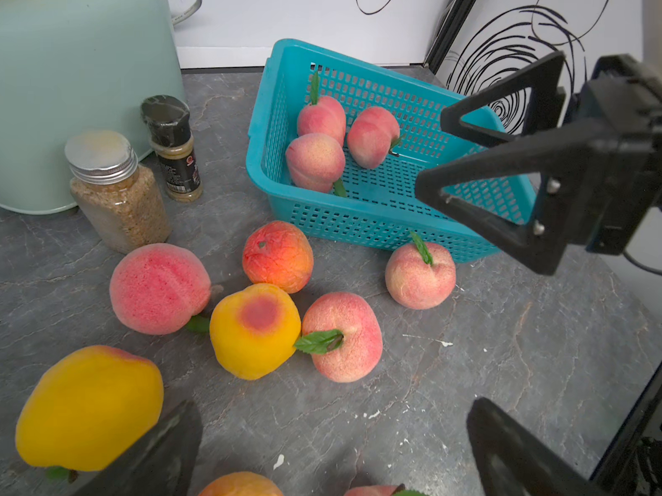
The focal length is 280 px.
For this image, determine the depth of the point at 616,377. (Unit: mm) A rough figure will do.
390 mm

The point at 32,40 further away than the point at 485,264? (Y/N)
N

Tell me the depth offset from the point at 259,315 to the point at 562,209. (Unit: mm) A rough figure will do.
-103 mm

